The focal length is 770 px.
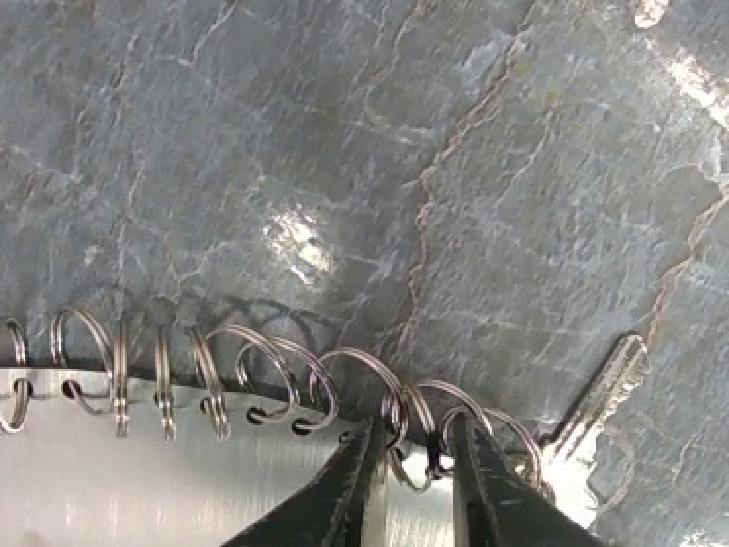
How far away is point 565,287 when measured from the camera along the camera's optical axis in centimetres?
14.6

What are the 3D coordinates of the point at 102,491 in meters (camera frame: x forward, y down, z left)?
(0.166, 0.047, 0.056)

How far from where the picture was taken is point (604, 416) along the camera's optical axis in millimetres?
153

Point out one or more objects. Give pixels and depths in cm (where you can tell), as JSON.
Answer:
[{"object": "thin metal blade", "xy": [604, 395], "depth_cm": 15.1}, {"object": "keyring", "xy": [122, 385]}]

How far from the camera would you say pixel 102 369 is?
6.26 inches

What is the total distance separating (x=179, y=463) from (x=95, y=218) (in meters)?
0.053

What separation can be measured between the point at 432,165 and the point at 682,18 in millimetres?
50

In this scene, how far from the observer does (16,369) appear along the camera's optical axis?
0.159m

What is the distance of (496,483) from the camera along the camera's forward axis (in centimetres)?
10.7

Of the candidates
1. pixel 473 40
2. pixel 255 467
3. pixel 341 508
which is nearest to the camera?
pixel 341 508

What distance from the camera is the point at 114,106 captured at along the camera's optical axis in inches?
5.70

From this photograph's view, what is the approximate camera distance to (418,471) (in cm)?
15.7

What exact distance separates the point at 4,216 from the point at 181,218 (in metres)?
0.034

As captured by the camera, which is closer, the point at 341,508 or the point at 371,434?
the point at 341,508

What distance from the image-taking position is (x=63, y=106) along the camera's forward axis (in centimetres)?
14.6

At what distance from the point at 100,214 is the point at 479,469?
0.086 meters

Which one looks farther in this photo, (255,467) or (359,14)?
(255,467)

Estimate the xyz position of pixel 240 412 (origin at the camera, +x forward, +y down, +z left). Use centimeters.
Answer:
(15.8, 2.9, 2.5)
